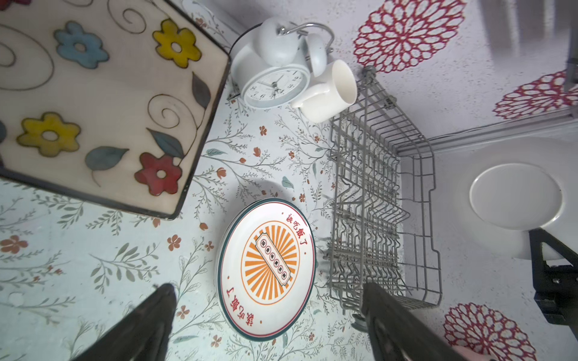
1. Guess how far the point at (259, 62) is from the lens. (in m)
0.231 m
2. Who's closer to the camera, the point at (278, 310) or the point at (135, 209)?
The point at (135, 209)
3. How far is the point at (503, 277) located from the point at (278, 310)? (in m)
0.636 m
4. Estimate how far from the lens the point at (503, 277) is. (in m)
0.523 m
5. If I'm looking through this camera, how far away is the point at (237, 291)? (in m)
0.256 m
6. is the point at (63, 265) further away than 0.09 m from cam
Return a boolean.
True
